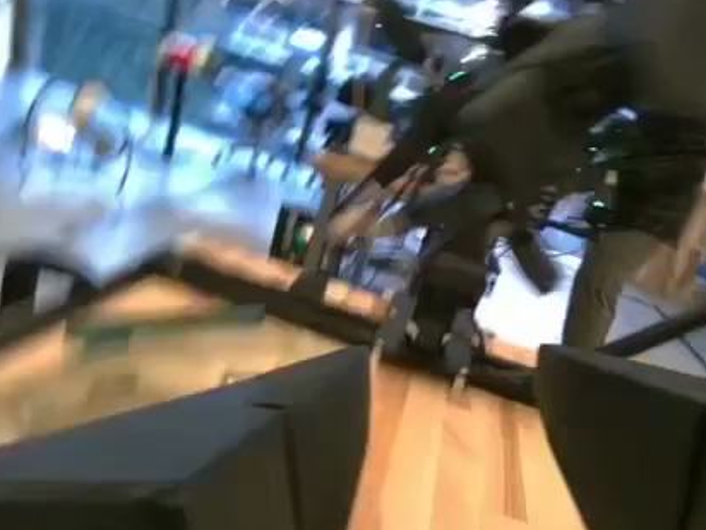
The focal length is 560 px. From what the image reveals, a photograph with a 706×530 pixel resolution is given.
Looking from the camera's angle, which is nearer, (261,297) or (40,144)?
(261,297)

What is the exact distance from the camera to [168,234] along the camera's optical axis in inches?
124.72

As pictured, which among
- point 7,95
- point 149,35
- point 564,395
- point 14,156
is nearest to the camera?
point 564,395

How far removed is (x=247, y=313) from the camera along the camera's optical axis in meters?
0.382

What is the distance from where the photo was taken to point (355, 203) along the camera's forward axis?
31.6cm

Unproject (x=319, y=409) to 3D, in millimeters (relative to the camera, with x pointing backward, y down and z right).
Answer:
(-74, 19, -4)

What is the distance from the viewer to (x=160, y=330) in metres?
0.339

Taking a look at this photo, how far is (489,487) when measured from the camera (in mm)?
505

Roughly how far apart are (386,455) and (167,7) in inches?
185.15

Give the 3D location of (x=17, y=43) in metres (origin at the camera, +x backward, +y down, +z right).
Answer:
(-4.597, -1.721, -2.594)

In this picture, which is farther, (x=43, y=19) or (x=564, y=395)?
(x=43, y=19)

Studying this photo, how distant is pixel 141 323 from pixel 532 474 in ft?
1.340

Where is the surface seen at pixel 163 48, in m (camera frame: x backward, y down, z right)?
(-4.226, -1.578, -1.371)

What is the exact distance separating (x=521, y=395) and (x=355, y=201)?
1.491 feet

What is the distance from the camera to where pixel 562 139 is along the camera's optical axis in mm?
236

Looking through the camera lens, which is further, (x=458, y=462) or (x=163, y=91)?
(x=163, y=91)

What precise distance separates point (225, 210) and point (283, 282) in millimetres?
3125

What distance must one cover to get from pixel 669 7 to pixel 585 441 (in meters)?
0.266

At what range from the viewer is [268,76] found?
4.207 m

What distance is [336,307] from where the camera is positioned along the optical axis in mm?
762

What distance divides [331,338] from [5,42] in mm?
5015

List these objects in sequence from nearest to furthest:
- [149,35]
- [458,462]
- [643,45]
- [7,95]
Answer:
[643,45]
[458,462]
[7,95]
[149,35]

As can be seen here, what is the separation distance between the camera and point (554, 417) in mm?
89
